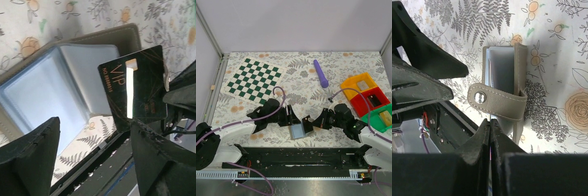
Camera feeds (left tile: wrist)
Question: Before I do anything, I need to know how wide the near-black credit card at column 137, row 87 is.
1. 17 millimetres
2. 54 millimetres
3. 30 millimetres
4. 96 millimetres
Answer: 2

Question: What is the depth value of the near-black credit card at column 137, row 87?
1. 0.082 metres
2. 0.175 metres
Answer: 2

